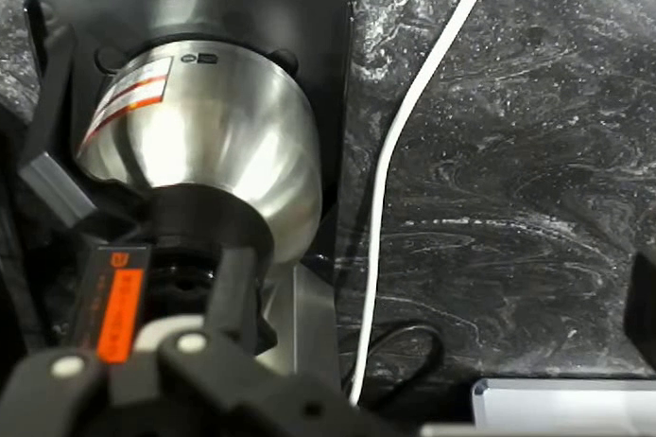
<question>What's the camera's distance to the counter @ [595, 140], in centimetres? Leave out the unit.</question>
<answer>58.1</answer>
<question>Before I do anything, I need to know how wide the carafe is. In centimetres, please. Leave out the unit.</question>
<answer>16.1</answer>
<question>What's the distance to the carafe from the camera position, in centimetres? Leave out the unit.</question>
<answer>42.6</answer>
